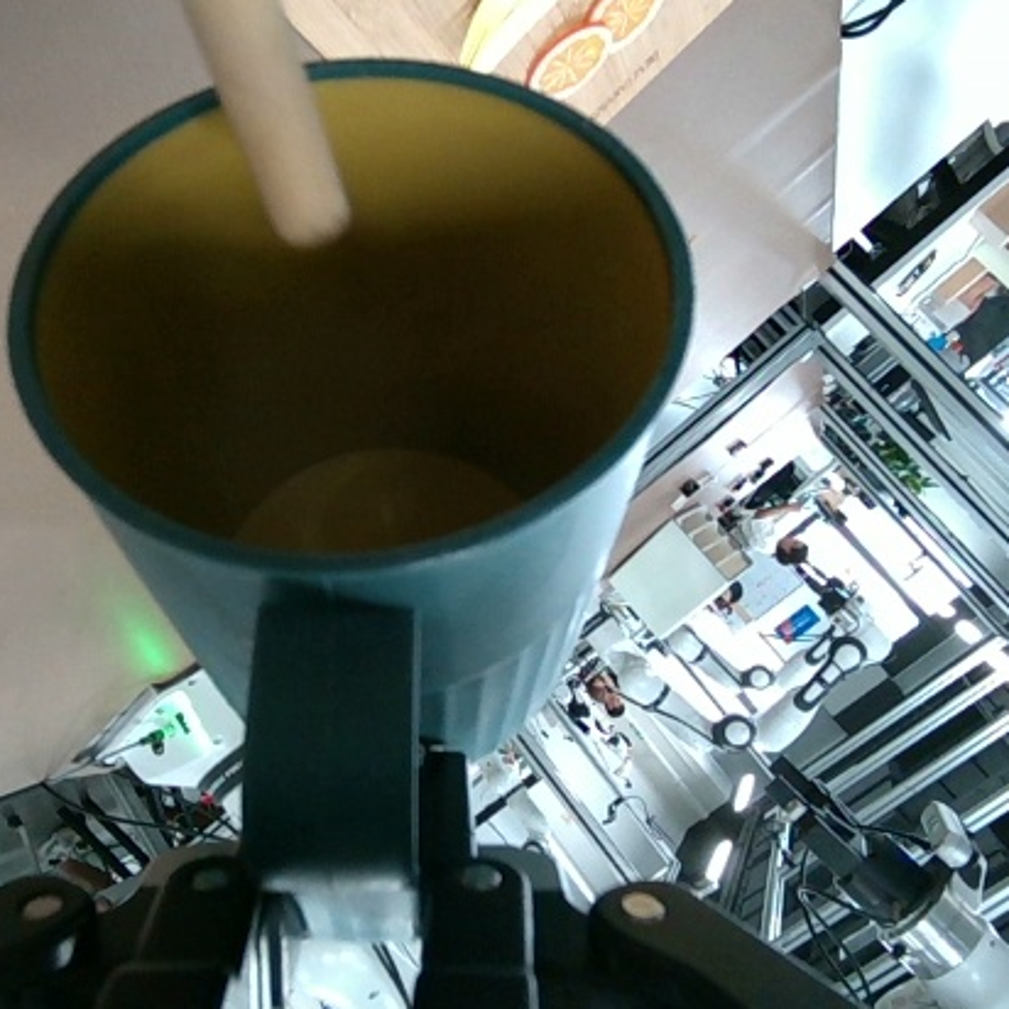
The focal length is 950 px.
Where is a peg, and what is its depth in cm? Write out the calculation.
Location: (241, 57)
Opposite edges: (209, 71), (293, 38)
Span in pixels = √((293 − 209)² + (71 − 38)²) = 90 px
Actual span ≈ 1.0 cm
Depth = focal length × actual span ÷ span in pixels = 950 × 1.0 ÷ 90 = 10.6 cm
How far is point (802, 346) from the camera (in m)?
2.15
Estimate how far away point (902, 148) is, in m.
1.30
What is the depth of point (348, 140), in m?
0.13
